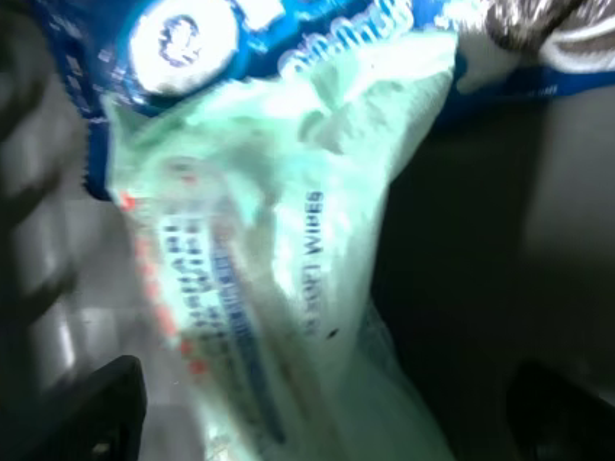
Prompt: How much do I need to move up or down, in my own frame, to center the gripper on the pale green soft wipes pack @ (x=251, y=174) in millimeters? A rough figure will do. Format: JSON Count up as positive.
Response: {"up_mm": 42}

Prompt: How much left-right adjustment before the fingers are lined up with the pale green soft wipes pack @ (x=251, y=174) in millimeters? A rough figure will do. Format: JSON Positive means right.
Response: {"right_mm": -12}

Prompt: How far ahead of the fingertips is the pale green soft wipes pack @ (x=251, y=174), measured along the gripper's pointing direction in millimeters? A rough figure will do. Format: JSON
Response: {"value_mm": 10}

